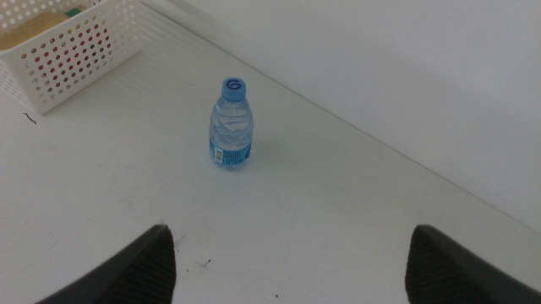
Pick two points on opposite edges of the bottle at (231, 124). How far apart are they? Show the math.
Physical size: about 6.2 cm
Edge pixels: (210, 124), (253, 124)
Size in the image = 253 - 210 = 43 px
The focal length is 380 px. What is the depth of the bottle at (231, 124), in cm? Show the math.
Depth = focal length * physical size / size in the image = 380 * 6.2 / 43 = 54.8 cm
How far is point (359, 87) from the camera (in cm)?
65.2
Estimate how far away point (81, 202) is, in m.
0.554
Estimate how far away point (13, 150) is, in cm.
58.4
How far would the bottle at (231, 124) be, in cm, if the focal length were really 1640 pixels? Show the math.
Depth = focal length * physical size / size in the image = 1640 * 6.2 / 43 = 236.5 cm
